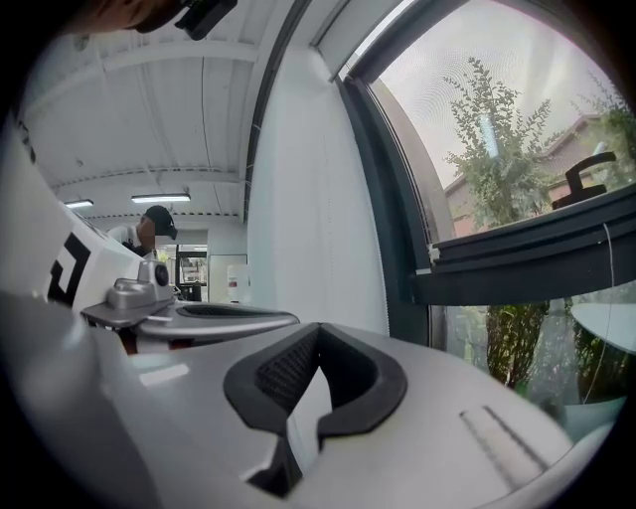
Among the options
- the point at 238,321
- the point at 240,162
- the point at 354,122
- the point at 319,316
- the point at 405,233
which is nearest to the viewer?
the point at 238,321

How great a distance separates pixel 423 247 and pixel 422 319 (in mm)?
185

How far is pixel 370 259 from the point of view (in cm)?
29.8

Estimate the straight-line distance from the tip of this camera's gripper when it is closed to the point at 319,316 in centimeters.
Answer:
12.8

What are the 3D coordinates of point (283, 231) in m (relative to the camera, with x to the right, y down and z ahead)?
(-0.054, -0.031, 0.222)

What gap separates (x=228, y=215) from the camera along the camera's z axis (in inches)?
148.62

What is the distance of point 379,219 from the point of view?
12.61 inches

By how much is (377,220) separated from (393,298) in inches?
6.94

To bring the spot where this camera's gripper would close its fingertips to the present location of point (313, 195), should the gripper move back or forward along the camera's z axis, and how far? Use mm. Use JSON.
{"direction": "forward", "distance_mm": 153}

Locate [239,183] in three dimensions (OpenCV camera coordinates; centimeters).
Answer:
(-140.4, -120.6, 232.9)

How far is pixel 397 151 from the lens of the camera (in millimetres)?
301

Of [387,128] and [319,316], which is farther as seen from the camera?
[387,128]

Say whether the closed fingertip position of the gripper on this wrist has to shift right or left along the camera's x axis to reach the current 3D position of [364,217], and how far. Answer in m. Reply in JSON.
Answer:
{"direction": "right", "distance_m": 0.104}

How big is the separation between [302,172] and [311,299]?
225 millimetres

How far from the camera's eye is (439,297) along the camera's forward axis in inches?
9.32

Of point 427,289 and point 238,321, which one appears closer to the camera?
point 238,321

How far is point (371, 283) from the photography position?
11.36 inches

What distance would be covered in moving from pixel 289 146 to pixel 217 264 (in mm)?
3930

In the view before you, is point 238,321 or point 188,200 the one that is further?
point 188,200

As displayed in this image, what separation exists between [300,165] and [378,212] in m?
0.195

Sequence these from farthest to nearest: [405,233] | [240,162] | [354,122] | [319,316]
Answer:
1. [240,162]
2. [354,122]
3. [405,233]
4. [319,316]

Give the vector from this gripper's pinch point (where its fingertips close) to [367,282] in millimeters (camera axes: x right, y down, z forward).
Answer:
(101, 8, 178)

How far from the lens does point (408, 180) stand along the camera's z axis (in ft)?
0.933

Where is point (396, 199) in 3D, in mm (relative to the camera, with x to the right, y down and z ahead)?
(181, -124, 322)

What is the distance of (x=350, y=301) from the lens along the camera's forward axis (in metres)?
0.258

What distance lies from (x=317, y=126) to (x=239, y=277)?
5.443 ft

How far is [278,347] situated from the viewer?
0.068 metres
